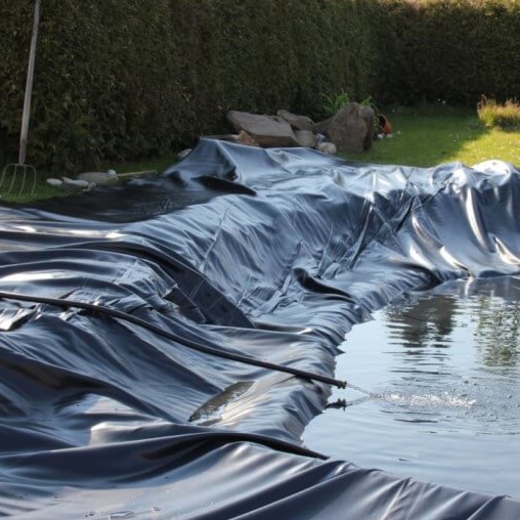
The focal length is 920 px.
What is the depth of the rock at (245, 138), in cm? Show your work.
Opposite edges: (235, 137), (259, 146)
Actual size ≈ 31.0 cm
Size in pixels = sqrt((259 - 235)^2 + (146 - 137)^2) = 26 px
Depth = focal length * actual size / size in pixels = 920 * 31.0 / 26 = 1096.9 cm
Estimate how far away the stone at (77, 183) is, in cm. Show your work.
Opposite edges: (62, 180), (90, 185)
Actual size ≈ 25.7 cm
Size in pixels = sqrt((90 - 62)^2 + (185 - 180)^2) = 28 px
Depth = focal length * actual size / size in pixels = 920 * 25.7 / 28 = 844.4 cm
